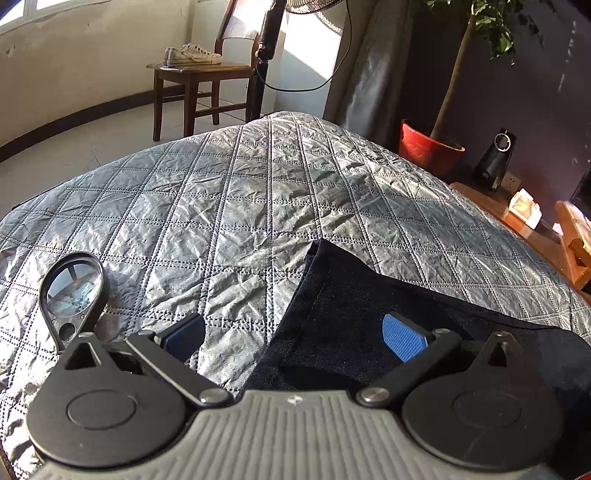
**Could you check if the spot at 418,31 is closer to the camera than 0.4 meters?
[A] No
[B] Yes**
A

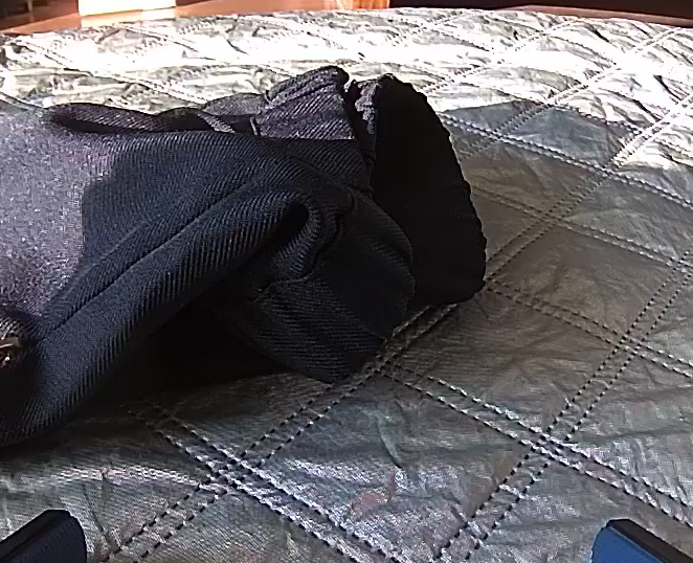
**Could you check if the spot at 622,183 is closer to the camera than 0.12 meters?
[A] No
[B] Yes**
A

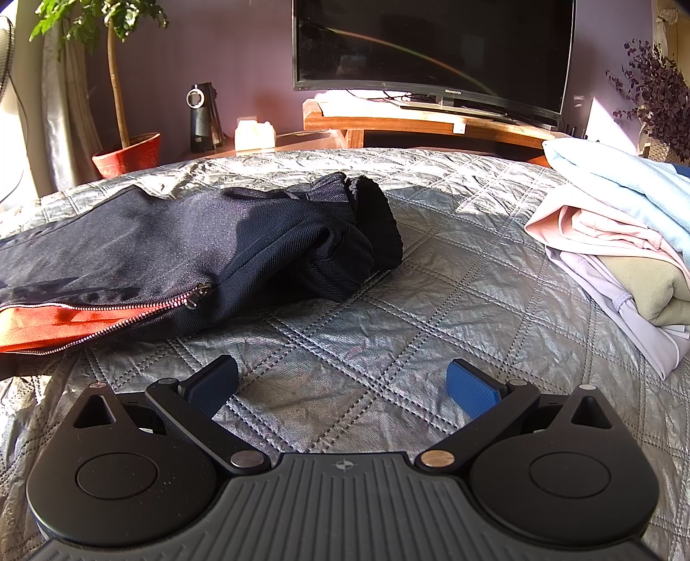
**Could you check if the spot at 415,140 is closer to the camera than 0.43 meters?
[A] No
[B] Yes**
A

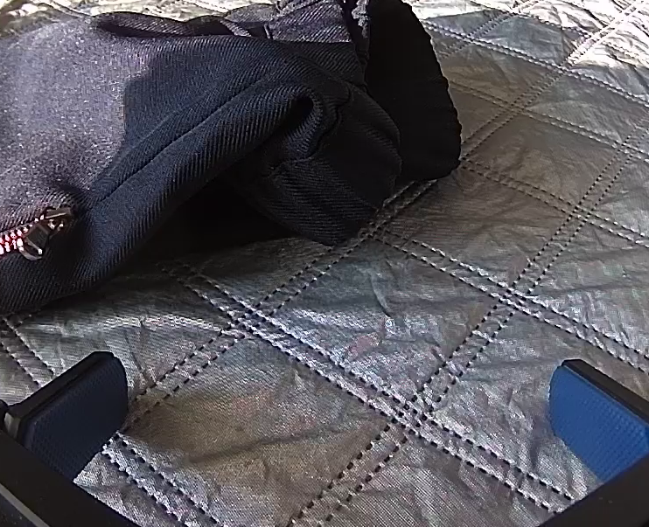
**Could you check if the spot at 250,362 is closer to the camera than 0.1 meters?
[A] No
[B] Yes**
A

